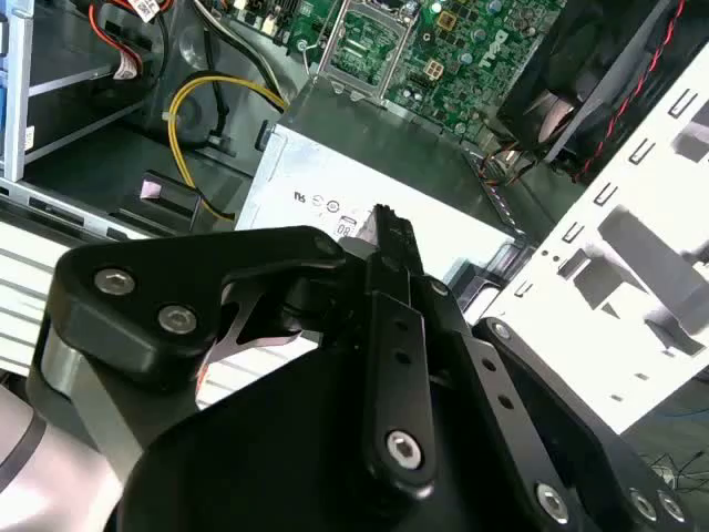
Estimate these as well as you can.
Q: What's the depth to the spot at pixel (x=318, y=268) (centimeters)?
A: About 11.0 centimeters from the camera.
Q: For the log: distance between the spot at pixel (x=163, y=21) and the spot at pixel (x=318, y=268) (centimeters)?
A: Best guess: 28.3 centimeters.
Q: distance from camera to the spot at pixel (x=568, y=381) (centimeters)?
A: Around 49.8 centimeters.
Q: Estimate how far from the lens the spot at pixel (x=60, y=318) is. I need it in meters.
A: It's roughly 0.071 meters from the lens.
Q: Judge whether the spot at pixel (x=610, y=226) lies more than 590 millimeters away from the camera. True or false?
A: False
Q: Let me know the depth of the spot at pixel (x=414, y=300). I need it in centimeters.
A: Depth: 12.3 centimeters.
